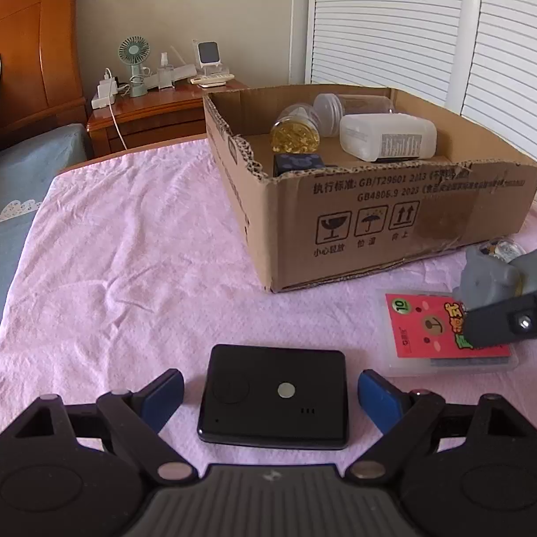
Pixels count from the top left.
open gripper how much for the black power bank located at x=266, y=397?
[A] 66mm
[B] 116mm
[C] 37mm
-> [A] 66mm
The pink sheet located at x=134, y=276 and the cardboard box located at x=354, y=218: which is further from the camera?
[A] the cardboard box
[B] the pink sheet
-> [B] the pink sheet
How far from the pink sheet located at x=134, y=276 is the cardboard box located at x=354, y=218?
[A] 145mm
[B] 290mm
[C] 583mm
[D] 72mm
-> [A] 145mm
depth from camera for the black power bank located at x=266, y=397
[A] 289mm
[B] 71mm
[C] 35mm
[D] 143mm
-> [D] 143mm
